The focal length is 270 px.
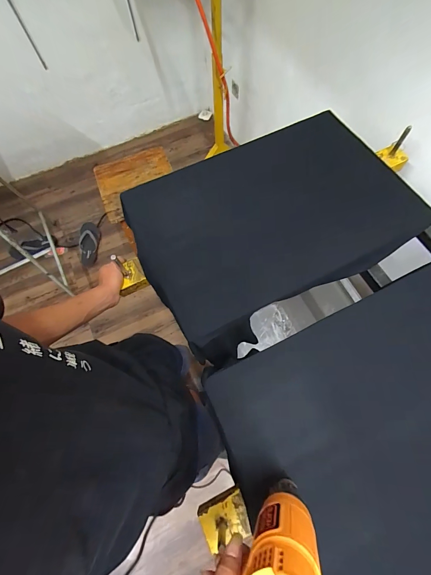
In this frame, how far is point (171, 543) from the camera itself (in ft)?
3.501

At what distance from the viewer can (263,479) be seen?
441mm

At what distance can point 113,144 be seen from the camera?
6.105 feet

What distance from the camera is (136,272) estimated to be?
0.596 meters

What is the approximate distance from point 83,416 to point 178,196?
52.0 cm

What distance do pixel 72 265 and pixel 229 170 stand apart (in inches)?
48.39

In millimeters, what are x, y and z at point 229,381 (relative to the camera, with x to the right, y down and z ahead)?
(25, 169, 497)

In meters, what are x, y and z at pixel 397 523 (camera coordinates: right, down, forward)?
(0.271, 0.352, 0.410)

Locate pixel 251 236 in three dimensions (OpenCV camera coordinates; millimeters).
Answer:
(76, -108, 580)

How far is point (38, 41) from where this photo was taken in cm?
126.3

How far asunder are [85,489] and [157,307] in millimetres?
1188

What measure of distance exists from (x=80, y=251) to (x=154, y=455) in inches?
56.89

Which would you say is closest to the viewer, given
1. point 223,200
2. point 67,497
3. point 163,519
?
point 67,497

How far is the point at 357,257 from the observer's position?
1.870 ft

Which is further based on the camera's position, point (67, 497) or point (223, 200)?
point (223, 200)

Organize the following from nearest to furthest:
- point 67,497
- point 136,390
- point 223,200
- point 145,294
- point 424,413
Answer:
point 67,497
point 136,390
point 424,413
point 223,200
point 145,294

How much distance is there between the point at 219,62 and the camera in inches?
42.26

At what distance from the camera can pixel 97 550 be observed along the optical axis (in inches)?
10.47

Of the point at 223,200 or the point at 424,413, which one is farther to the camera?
the point at 223,200

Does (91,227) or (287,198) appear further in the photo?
(91,227)

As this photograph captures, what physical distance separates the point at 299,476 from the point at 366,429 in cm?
14.3

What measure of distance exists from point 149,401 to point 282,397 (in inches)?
9.70

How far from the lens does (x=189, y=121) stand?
1.910m
